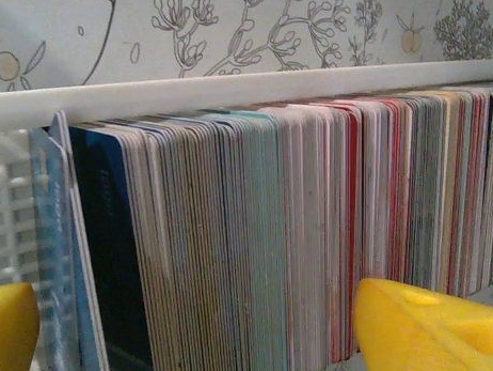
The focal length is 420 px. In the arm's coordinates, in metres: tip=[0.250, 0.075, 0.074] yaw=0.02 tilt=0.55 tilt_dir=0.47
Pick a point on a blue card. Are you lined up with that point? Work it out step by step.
Blue card: at (98, 261)
Going straight down, the gripper lands at: (180, 285)
Offset right in the picture: about -0.017 m
Offset up in the picture: about 0.007 m
Picture right, in the arm's axes = (cos(yaw), sin(yaw)) = (cos(0.02), sin(0.02)) = (1.000, 0.020)
Picture up, in the arm's axes = (-sin(yaw), cos(yaw)) = (-0.020, 1.000)
Move = offset right * picture right + offset up * picture up = -0.017 * (1.000, 0.020) + 0.007 * (-0.020, 1.000) = (-0.017, 0.007) m
Goal = tip + move = (0.250, 0.075) + (-0.017, 0.007) = (0.233, 0.082) m
Distance to move = sqrt((-0.017)^2 + 0.007^2) = 0.018 m
Lined up (within 0.02 m)? 0.018 < 0.02, so yes
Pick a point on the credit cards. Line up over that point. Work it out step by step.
Credit cards: at (274, 240)
Going straight down, the gripper lands at: (180, 285)
Offset right in the picture: about 0.028 m
Offset up in the picture: about 0.005 m
Picture right, in the arm's axes = (cos(yaw), sin(yaw)) = (cos(0.02), sin(0.02)) = (1.000, 0.020)
Picture up, in the arm's axes = (-sin(yaw), cos(yaw)) = (-0.020, 1.000)
Move = offset right * picture right + offset up * picture up = 0.028 * (1.000, 0.020) + 0.005 * (-0.020, 1.000) = (0.028, 0.006) m
Goal = tip + move = (0.250, 0.075) + (0.028, 0.006) = (0.278, 0.081) m
Distance to move = sqrt(0.028^2 + 0.006^2) = 0.029 m
Lined up to begin with (within 0.02 m)? 0.029 >= 0.02, so no
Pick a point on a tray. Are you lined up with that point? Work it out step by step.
Tray: at (168, 95)
Going straight down, the gripper lands at: (180, 285)
Offset right in the picture: about 0.006 m, ignoring height (the point only appears left of the landing spot because of the viewpoint)
Offset up in the picture: about 0.044 m
Picture right, in the arm's axes = (cos(yaw), sin(yaw)) = (cos(0.02), sin(0.02)) = (1.000, 0.020)
Picture up, in the arm's axes = (-sin(yaw), cos(yaw)) = (-0.020, 1.000)
Move = offset right * picture right + offset up * picture up = 0.006 * (1.000, 0.020) + 0.044 * (-0.020, 1.000) = (0.005, 0.044) m
Goal = tip + move = (0.250, 0.075) + (0.005, 0.044) = (0.255, 0.119) m
Distance to move = sqrt(0.005^2 + 0.044^2) = 0.044 m
Lined up (within 0.02 m)? 0.044 >= 0.02, so no
